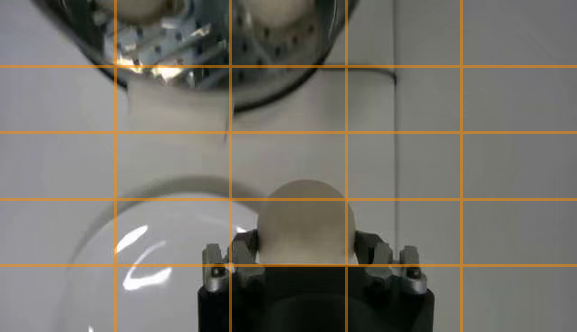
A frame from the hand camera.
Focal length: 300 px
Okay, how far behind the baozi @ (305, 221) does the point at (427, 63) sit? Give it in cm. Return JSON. {"value_cm": 31.0}
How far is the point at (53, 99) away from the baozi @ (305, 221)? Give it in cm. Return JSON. {"value_cm": 41.0}
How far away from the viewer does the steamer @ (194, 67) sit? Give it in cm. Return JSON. {"value_cm": 30.5}
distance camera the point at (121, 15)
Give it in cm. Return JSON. {"value_cm": 28.5}
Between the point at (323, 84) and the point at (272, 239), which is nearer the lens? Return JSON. {"value": "point at (272, 239)"}
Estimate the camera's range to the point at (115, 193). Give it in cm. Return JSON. {"value_cm": 40.7}
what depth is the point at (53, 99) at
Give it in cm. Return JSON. {"value_cm": 40.3}
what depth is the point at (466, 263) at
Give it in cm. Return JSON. {"value_cm": 50.3}
